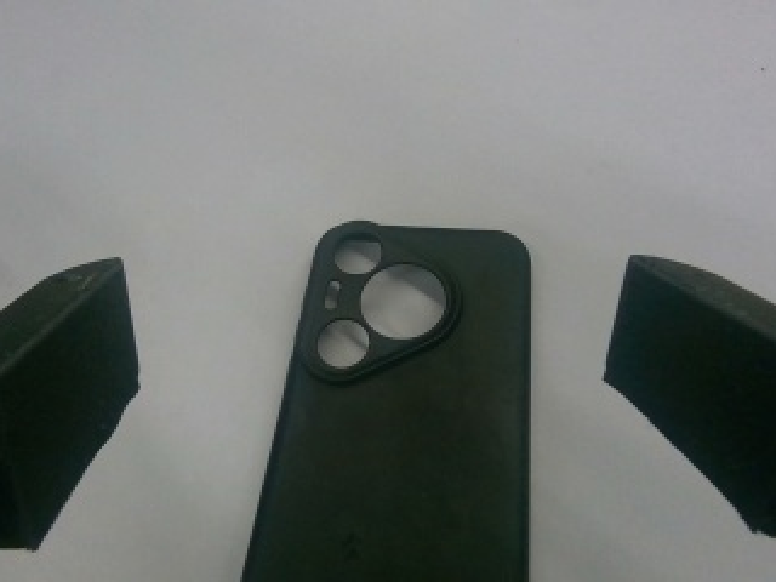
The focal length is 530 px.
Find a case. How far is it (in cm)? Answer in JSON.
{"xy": [403, 437], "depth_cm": 15.8}
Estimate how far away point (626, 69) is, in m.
0.231
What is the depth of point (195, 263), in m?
0.216
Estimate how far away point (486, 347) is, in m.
0.168
